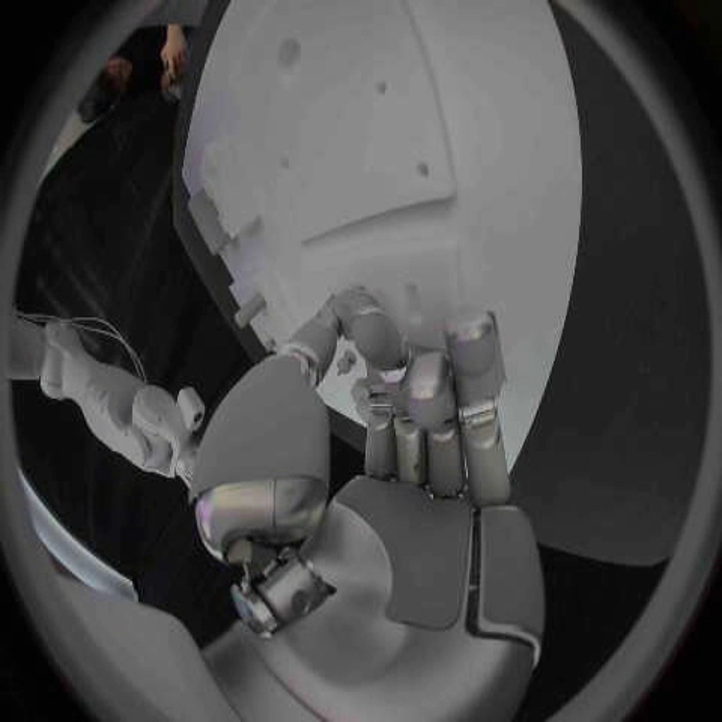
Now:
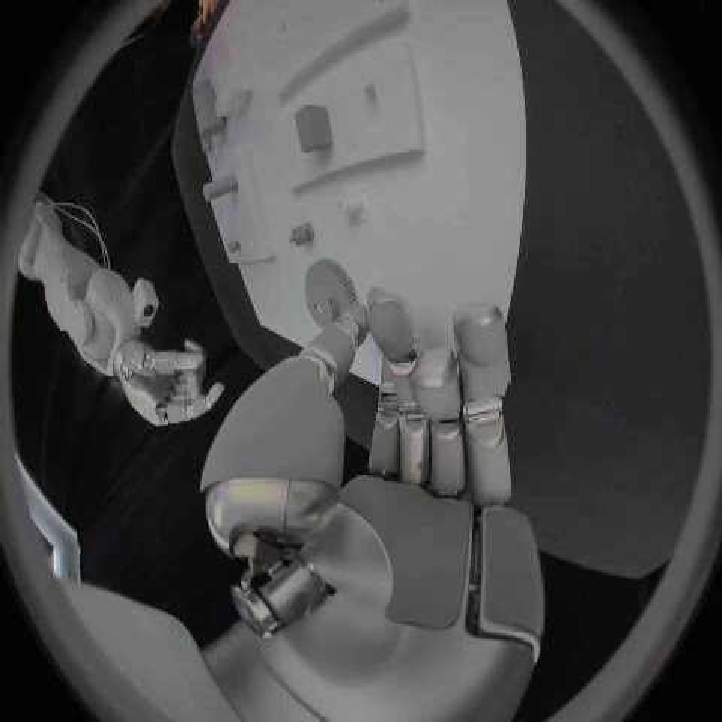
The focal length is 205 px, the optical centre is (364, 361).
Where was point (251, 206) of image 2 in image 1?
[285, 322]
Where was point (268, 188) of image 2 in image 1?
[301, 313]
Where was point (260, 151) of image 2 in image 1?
[286, 279]
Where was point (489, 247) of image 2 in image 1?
[515, 404]
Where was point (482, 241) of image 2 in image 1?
[510, 401]
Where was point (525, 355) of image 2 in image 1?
[539, 454]
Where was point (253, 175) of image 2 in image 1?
[281, 297]
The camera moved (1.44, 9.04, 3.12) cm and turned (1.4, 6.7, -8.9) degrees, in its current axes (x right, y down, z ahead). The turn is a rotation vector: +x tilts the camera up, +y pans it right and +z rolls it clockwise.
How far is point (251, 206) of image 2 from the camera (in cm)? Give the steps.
Match in image 1: (285, 322)
Lens distortion: too large to triangulate
Estimated depth ~ 18.0 cm
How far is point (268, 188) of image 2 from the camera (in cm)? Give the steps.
Match in image 1: (301, 313)
Lens distortion: too large to triangulate
Estimated depth ~ 16.1 cm
